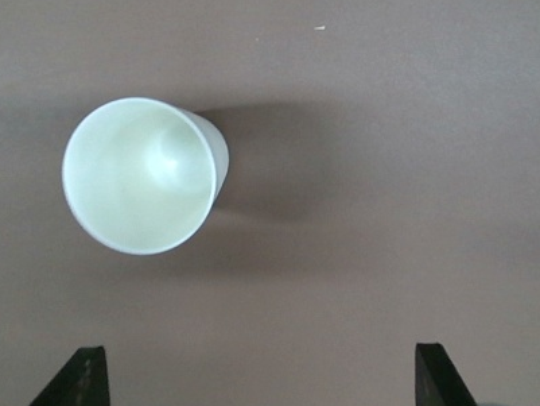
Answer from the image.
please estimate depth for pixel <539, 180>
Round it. about 31 centimetres
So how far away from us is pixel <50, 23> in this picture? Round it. about 33 centimetres
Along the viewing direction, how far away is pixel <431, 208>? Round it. about 32 centimetres
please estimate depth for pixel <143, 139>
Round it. about 33 centimetres
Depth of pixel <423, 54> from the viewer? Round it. about 30 centimetres
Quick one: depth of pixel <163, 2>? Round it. about 32 centimetres
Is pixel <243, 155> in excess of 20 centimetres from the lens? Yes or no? yes
